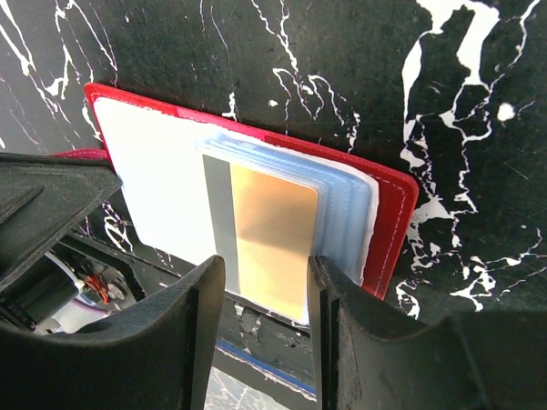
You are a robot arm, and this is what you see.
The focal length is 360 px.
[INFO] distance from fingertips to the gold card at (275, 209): 0.022 m
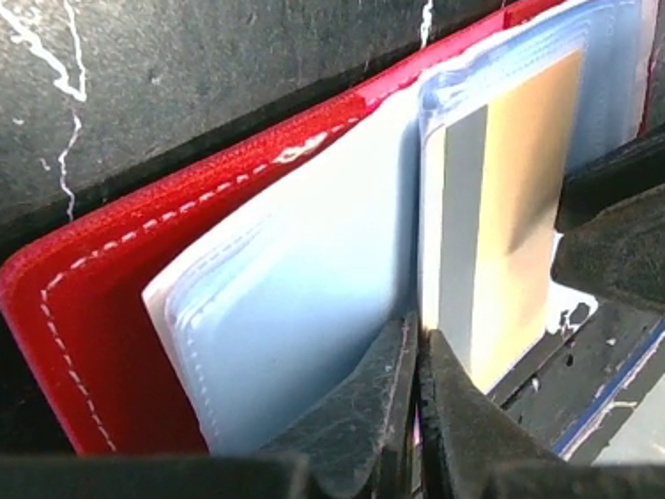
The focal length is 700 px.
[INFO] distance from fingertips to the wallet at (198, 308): 0.062 m
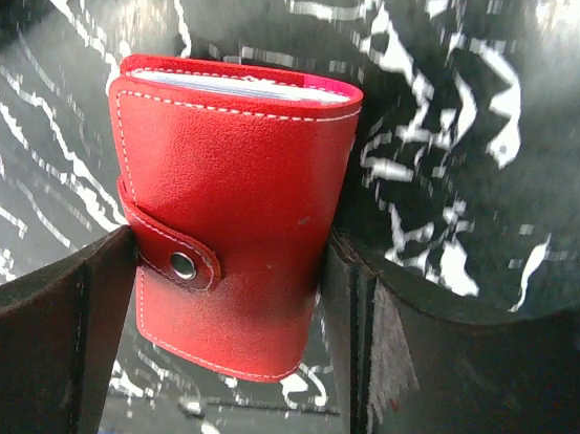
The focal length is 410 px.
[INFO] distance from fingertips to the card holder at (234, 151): 0.051 m
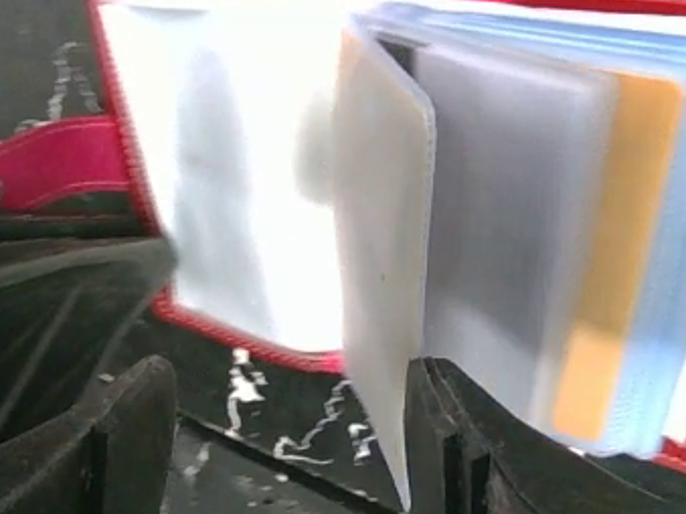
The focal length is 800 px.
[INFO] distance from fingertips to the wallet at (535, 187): 0.057 m
